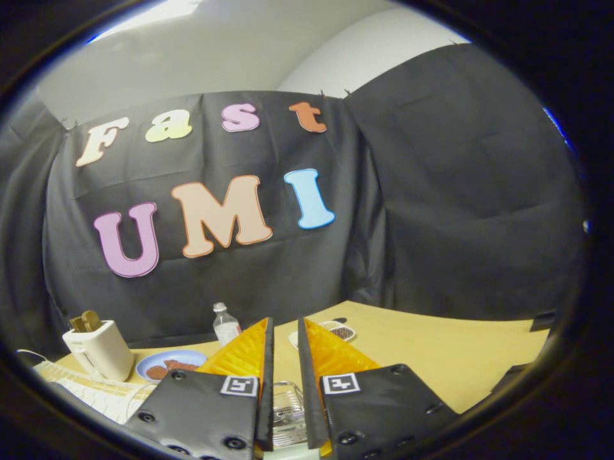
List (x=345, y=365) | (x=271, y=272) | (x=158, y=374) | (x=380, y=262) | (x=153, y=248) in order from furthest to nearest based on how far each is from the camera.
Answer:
(x=380, y=262), (x=271, y=272), (x=153, y=248), (x=158, y=374), (x=345, y=365)

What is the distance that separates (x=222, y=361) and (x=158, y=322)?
83.1 cm

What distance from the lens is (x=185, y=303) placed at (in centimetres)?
65.9

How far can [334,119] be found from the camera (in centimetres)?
116.2

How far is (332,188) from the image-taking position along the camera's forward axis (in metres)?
1.011

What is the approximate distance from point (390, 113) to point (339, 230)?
84.7 centimetres

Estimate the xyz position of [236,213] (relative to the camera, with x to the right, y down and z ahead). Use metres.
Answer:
(-0.277, -0.079, 0.799)

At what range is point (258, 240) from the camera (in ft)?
2.681

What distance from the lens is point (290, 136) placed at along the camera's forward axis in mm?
969

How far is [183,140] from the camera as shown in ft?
2.423

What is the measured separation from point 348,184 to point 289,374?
946 millimetres

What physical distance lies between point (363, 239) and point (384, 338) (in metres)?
0.645

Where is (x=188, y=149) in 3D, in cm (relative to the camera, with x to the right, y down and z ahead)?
(-49.8, -41.3, 74.2)

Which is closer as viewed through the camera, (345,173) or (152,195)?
(152,195)

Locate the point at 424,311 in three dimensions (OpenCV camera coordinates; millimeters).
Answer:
(606, 456, 861)

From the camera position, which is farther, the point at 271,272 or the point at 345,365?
the point at 271,272

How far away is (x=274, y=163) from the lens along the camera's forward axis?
899mm

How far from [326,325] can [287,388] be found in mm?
292

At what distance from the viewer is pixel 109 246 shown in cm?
54.4

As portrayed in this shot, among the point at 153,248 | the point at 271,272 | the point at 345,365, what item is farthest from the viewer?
the point at 271,272

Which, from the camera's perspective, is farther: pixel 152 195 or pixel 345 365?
pixel 152 195

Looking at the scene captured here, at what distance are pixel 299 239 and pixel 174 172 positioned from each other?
62.9 centimetres

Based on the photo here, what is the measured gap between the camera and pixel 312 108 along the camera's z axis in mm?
1093
